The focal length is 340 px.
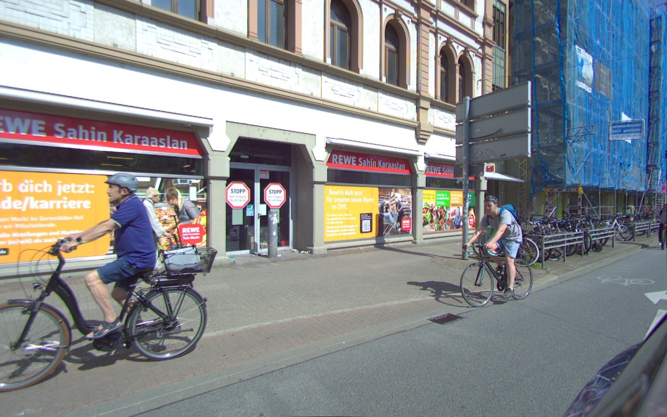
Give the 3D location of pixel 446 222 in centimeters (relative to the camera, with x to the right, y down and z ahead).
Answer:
(479, 69, 1407)

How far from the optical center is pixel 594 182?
19.5 meters

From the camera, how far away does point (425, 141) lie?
502 inches

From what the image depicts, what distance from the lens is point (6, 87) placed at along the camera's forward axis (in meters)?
5.70

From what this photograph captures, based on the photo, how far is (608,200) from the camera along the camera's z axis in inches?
1112

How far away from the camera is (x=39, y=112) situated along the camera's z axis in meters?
6.10

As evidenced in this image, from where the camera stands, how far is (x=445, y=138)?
13603mm

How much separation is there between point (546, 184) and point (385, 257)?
1396 cm

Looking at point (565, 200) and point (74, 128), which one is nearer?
point (74, 128)

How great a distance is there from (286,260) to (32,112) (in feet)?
18.5

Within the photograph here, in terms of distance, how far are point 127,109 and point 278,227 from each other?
17.5 ft

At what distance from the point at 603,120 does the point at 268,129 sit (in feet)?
69.9

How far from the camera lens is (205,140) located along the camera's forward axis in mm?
7740

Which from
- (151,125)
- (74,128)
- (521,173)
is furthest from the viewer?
(521,173)

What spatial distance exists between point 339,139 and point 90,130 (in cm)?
588

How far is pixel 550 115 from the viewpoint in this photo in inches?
844

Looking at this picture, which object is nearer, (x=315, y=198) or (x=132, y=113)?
(x=132, y=113)

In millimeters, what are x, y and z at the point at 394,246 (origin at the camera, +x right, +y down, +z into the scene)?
(2198, 1348, 11522)

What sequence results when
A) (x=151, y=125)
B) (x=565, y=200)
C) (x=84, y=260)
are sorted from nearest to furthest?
(x=84, y=260)
(x=151, y=125)
(x=565, y=200)

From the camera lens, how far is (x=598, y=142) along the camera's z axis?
19.8 meters

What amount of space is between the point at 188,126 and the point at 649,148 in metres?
36.1

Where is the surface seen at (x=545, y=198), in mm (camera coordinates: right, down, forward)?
(12864, -323, 20472)

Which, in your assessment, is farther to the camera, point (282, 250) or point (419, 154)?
point (419, 154)
